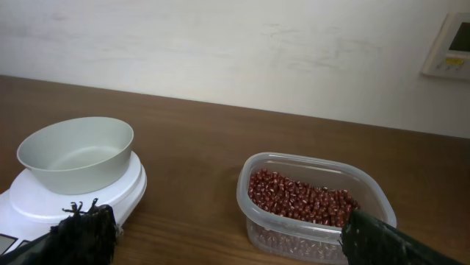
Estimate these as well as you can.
### Distance-wise, which is closer to the fingertips: the bowl @ [74, 154] or the white scale @ [31, 206]?
white scale

